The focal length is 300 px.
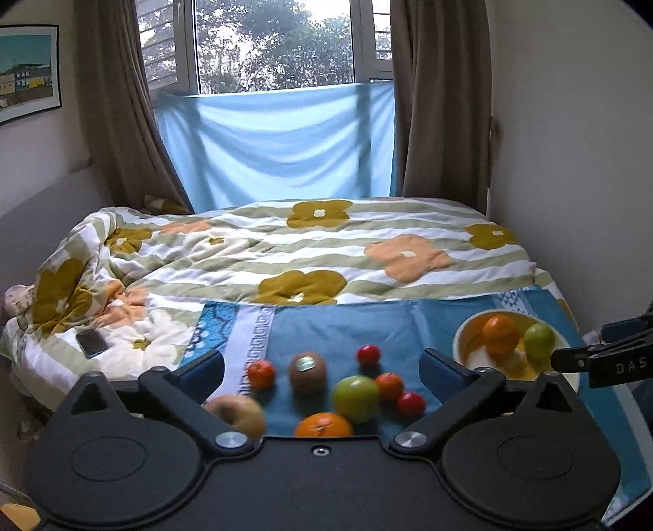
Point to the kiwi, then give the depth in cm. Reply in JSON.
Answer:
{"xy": [307, 369], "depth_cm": 35.8}

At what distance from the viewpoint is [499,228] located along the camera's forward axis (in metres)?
1.106

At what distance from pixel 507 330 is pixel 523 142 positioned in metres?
1.158

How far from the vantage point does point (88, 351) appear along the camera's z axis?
0.667 meters

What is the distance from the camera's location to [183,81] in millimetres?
1287

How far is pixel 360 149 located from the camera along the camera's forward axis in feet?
5.142

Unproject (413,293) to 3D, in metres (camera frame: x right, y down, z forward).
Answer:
(0.266, 0.031, 0.851)

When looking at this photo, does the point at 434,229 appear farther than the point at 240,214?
No

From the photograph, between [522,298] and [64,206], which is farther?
[64,206]

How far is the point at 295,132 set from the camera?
4.917ft

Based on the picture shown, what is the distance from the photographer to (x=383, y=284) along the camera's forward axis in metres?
0.879

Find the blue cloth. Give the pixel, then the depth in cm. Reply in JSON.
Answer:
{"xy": [347, 326], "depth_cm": 46.8}

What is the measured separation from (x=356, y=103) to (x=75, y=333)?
5.361ft

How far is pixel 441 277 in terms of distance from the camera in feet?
2.933

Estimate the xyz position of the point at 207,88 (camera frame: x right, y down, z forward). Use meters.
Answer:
(-0.625, -1.069, 1.345)

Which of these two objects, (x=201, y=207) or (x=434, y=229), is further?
(x=201, y=207)

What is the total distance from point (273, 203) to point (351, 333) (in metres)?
1.088

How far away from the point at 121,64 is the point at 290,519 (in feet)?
6.174

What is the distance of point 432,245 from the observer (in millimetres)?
1038
